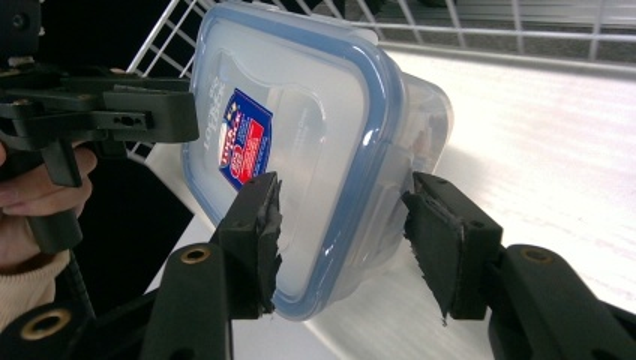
lens-to-container near 315,128 distance	4.2 inches.
pixel 545,164 depth	11.0 inches.
range the container near 315,128 to pixel 66,134	4.4 inches.
